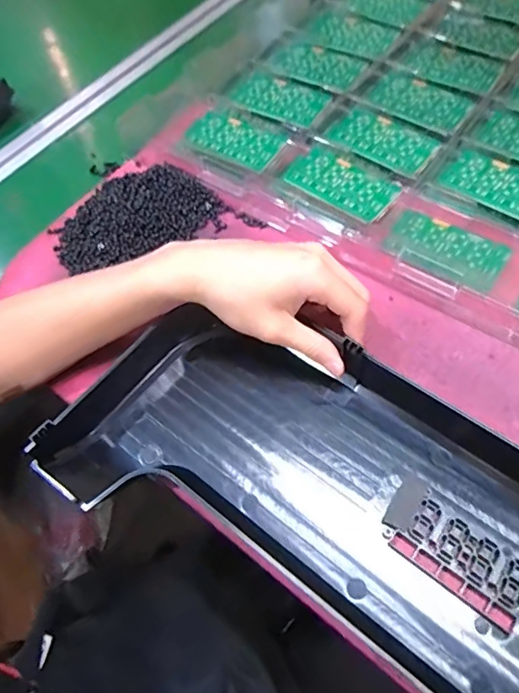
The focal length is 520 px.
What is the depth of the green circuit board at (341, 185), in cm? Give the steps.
Opposite edges: (292, 161), (388, 208)
True size ~ 9.3 cm
Apparent size = sqrt((388 - 292)**2 + (208 - 161)**2) = 107 px
Depth = focal length * true size / apparent size = 520 * 9.3 / 107 = 45.2 cm
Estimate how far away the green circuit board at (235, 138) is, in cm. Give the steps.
Opposite edges: (192, 123), (274, 157)
True size ~ 8.4 cm
Apparent size = sqrt((274 - 192)**2 + (157 - 123)**2) = 89 px
Depth = focal length * true size / apparent size = 520 * 8.4 / 89 = 49.1 cm
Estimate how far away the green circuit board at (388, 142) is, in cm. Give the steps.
Opposite edges: (337, 121), (428, 162)
True size ~ 9.2 cm
Apparent size = sqrt((428 - 337)**2 + (162 - 121)**2) = 100 px
Depth = focal length * true size / apparent size = 520 * 9.2 / 100 = 47.8 cm
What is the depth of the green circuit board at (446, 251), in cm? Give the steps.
Opposite edges: (390, 229), (501, 271)
True size ~ 9.7 cm
Apparent size = sqrt((501 - 390)**2 + (271 - 229)**2) = 119 px
Depth = focal length * true size / apparent size = 520 * 9.7 / 119 = 42.4 cm
